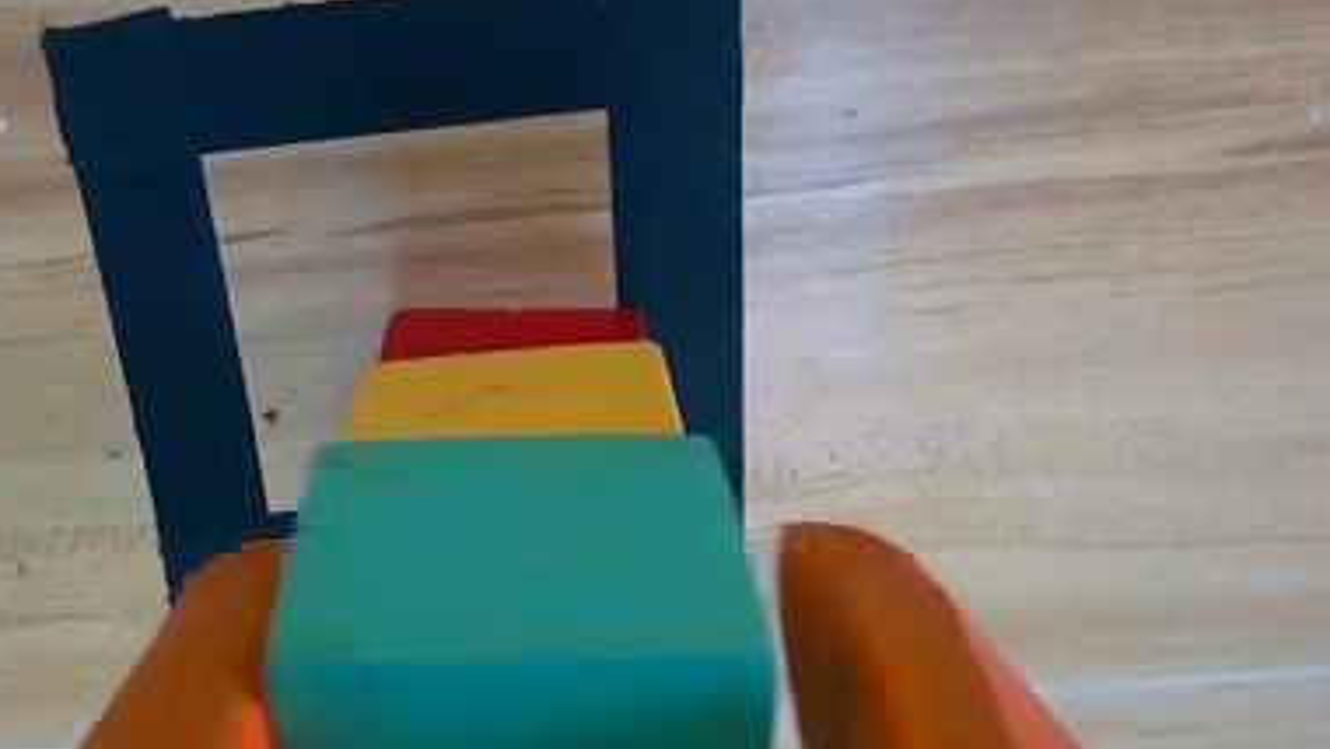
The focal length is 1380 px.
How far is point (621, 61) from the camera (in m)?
0.204
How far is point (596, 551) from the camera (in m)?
0.121
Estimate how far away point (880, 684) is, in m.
0.111
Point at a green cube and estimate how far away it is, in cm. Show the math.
Location: (519, 673)
Edge pixels: (267, 691), (771, 691)
Size in the image = 771 - 267 = 504 px
Real size ≈ 4.0 cm
Distance = focal length · real size / size in the image = 1380 · 4.0 / 504 = 11.0 cm
